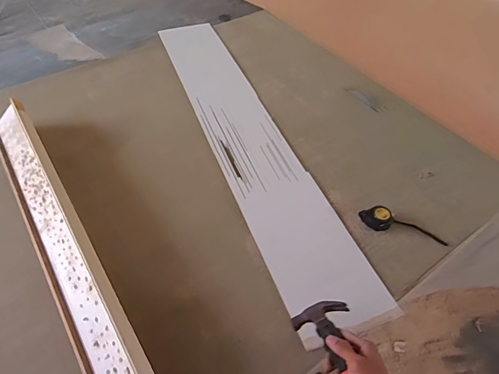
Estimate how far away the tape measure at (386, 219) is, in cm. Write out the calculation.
Edges: (370, 208), (447, 246)
Actual size: about 20.5 cm
Apparent size = sqrt((447 - 370)^2 + (246 - 208)^2) = 86 px
Focal length: about 370 px
Distance = focal length * actual size / apparent size = 370 * 20.5 / 86 = 88.2 cm
